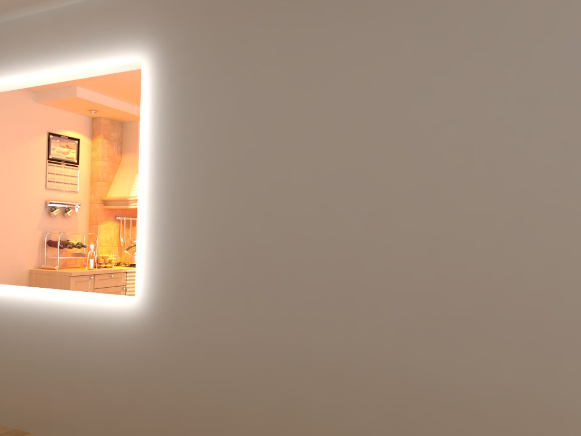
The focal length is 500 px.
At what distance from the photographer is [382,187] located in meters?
2.24

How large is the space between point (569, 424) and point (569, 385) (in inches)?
5.7

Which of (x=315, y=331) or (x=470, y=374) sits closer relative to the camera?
(x=470, y=374)

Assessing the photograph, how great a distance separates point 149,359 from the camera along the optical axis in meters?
2.78

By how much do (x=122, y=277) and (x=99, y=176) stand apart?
122 centimetres

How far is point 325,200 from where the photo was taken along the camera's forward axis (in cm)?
236

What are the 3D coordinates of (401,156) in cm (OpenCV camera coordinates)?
(49, -27, 221)

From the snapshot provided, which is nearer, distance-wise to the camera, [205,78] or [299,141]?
[299,141]

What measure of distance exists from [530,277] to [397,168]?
694mm

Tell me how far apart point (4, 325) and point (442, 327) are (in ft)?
9.21

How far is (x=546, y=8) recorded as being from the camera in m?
1.98

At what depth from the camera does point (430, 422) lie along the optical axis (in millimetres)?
2112

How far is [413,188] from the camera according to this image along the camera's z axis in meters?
2.18

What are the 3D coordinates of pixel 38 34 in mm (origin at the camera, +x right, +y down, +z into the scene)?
(-1641, -1193, 3280)

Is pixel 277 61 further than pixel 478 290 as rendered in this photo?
Yes

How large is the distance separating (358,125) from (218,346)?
51.5 inches

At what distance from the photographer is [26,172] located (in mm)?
5123

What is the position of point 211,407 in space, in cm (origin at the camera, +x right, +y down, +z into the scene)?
(-41, 97, 259)

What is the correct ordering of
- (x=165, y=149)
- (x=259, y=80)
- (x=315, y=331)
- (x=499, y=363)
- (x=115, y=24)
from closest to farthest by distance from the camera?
1. (x=499, y=363)
2. (x=315, y=331)
3. (x=259, y=80)
4. (x=165, y=149)
5. (x=115, y=24)

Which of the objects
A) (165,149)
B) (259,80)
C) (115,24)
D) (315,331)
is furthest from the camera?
(115,24)

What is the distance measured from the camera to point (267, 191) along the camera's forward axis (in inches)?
98.3

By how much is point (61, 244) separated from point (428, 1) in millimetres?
4427

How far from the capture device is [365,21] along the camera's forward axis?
231cm
